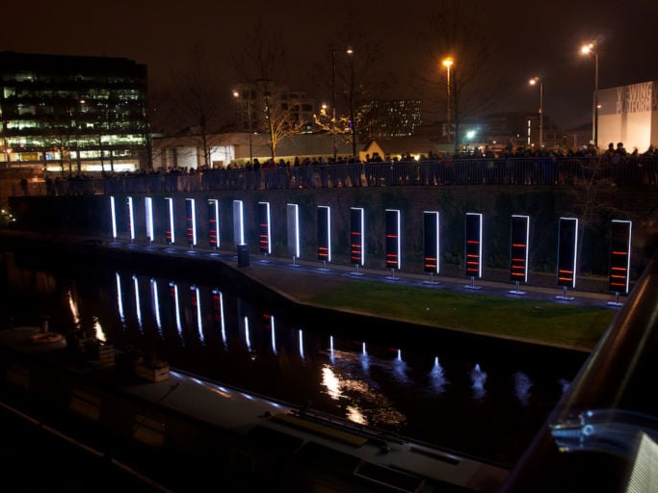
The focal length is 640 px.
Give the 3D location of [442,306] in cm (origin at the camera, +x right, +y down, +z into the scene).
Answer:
(423, 224, 2380)

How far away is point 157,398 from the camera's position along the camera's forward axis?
12.9 m

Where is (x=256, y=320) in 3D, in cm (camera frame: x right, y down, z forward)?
(-315, 321, 2787)

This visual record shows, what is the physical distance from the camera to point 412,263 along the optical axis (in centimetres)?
3099

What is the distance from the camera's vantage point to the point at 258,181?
39.2m

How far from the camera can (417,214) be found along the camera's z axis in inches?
1222

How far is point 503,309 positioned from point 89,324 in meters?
18.1

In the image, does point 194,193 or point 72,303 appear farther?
point 194,193

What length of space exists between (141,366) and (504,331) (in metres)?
11.5

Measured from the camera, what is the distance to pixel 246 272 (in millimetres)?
32635

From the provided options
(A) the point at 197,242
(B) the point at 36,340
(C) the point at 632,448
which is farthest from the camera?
(A) the point at 197,242

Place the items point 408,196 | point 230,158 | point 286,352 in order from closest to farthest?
point 286,352
point 408,196
point 230,158

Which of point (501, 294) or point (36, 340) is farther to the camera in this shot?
point (501, 294)

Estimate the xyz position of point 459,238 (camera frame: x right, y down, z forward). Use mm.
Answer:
(5951, -375, 29268)

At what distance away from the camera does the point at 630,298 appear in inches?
85.6

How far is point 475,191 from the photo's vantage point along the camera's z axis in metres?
28.7

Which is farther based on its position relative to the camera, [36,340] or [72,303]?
[72,303]

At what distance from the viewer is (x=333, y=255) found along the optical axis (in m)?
34.7

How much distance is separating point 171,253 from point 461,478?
3390cm

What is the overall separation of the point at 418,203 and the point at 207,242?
17346 millimetres

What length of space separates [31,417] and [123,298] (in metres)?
19.1

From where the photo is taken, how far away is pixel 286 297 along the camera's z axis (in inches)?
1073

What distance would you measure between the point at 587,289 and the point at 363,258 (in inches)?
415
